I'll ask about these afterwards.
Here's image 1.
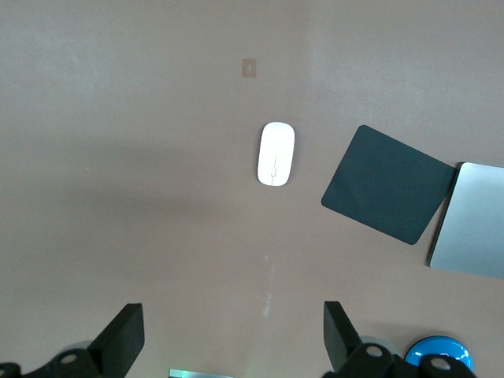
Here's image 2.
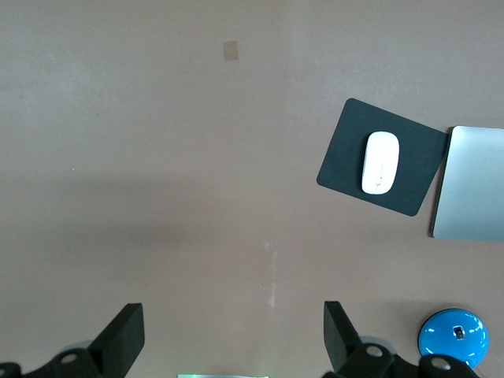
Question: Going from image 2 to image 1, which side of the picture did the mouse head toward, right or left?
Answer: left

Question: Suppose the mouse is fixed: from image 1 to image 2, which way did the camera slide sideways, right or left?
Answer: left

